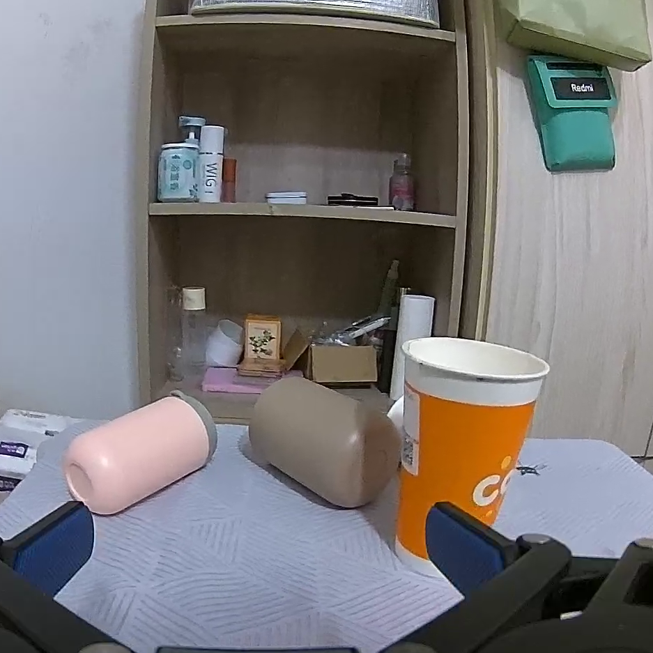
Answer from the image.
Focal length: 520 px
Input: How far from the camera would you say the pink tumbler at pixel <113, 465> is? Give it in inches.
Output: Depth: 13.3 in.
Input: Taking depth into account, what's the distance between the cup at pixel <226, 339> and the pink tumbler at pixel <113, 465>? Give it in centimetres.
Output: I get 65.6 cm.
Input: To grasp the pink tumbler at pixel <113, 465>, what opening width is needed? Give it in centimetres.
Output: Maybe 6.0 cm.
